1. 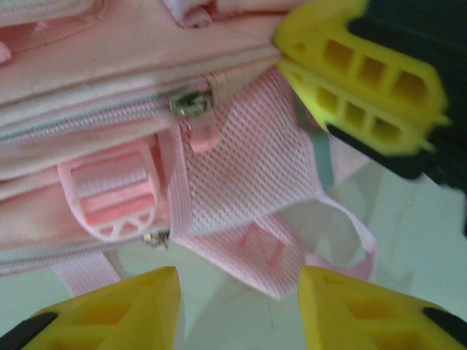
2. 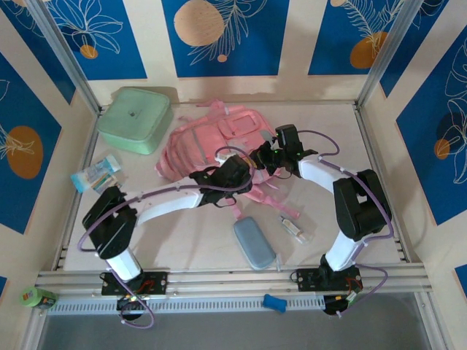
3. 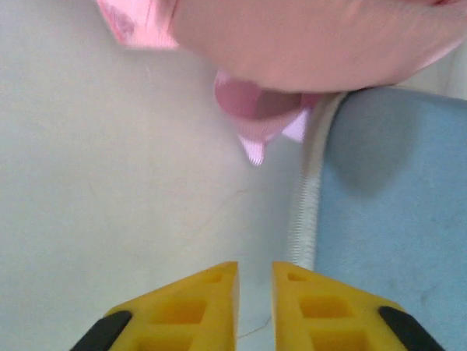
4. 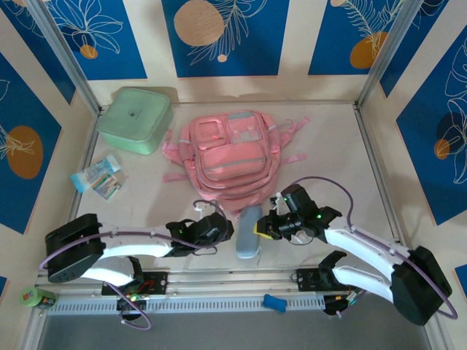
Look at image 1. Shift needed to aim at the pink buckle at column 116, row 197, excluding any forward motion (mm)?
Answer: 43 millimetres to the left, 21 millimetres up
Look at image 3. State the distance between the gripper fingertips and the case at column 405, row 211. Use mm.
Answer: 66 millimetres
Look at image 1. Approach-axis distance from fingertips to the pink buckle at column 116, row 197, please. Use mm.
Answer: 19 millimetres
